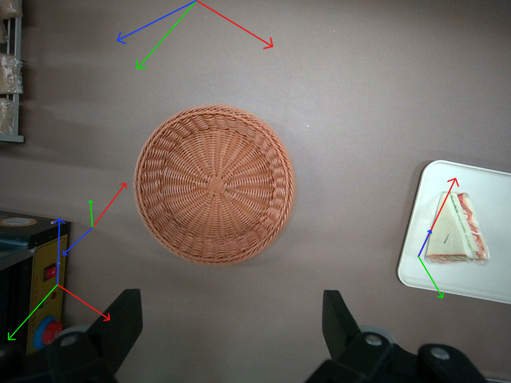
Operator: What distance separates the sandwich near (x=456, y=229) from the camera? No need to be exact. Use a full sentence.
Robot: From where the picture was taken, the sandwich near (x=456, y=229) is about 56 centimetres away.
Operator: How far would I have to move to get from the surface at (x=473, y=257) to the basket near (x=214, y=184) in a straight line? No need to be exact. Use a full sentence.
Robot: Going straight from the surface at (x=473, y=257) to the basket near (x=214, y=184) covers 48 centimetres.
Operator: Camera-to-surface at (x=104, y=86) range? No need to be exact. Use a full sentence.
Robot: The camera's distance to the surface at (x=104, y=86) comes out to 59 centimetres.
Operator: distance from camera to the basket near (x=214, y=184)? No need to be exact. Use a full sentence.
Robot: From where the picture was taken, the basket near (x=214, y=184) is about 60 centimetres away.
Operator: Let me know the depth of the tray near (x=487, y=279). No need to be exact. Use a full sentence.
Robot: Measured from the camera, the tray near (x=487, y=279) is 64 centimetres away.
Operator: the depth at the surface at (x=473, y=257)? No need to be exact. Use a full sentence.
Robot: The distance between the lens and the surface at (x=473, y=257) is 53 centimetres.
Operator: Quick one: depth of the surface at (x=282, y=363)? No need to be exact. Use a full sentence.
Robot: The estimated depth of the surface at (x=282, y=363) from the camera is 67 centimetres.
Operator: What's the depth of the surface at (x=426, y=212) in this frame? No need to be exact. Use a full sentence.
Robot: Relative to the camera, the surface at (x=426, y=212) sits at a depth of 62 centimetres.
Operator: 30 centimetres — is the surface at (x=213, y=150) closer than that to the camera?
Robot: No.
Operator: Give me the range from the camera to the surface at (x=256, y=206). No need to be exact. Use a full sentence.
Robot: The estimated depth of the surface at (x=256, y=206) from the camera is 61 centimetres.
